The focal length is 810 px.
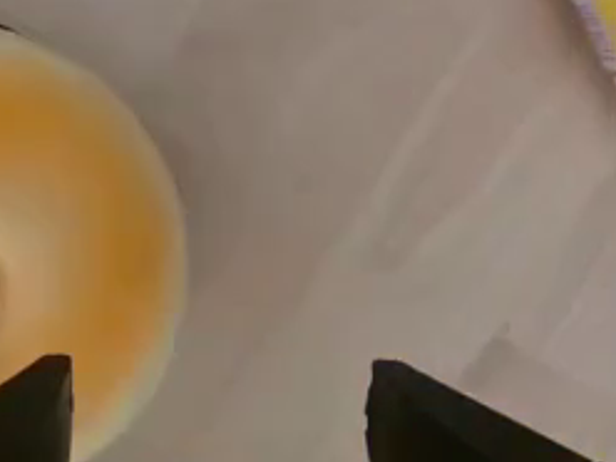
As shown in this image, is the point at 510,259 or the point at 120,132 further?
the point at 510,259

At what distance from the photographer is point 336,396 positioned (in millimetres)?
184

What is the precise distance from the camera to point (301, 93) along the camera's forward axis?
0.160 metres

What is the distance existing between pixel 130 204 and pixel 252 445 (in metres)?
0.074

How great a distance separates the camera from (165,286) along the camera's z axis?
137 mm

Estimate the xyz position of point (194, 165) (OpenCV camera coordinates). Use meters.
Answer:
(-0.022, -0.013, 0.157)

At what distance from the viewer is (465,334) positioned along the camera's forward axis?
19.2 cm

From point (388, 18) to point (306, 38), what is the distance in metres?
0.017

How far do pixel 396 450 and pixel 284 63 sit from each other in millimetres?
84

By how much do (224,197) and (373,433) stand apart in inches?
2.71

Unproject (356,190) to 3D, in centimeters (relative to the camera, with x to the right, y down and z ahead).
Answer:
(0.9, -0.8, 17.1)

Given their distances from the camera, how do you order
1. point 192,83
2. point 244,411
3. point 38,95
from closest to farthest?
point 38,95
point 192,83
point 244,411

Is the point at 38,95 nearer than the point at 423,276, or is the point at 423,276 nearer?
the point at 38,95

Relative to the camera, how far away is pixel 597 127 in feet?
0.614

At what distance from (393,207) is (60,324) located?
7.5 cm

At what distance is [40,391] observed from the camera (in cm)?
8.7

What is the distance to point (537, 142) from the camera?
0.183 m

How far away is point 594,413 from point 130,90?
14.0 centimetres

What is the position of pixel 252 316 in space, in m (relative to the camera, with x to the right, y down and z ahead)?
(-0.012, 0.018, 0.171)

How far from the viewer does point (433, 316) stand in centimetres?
18.7

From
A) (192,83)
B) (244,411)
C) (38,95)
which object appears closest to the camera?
(38,95)

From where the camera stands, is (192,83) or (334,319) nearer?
(192,83)

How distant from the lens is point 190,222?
0.525ft
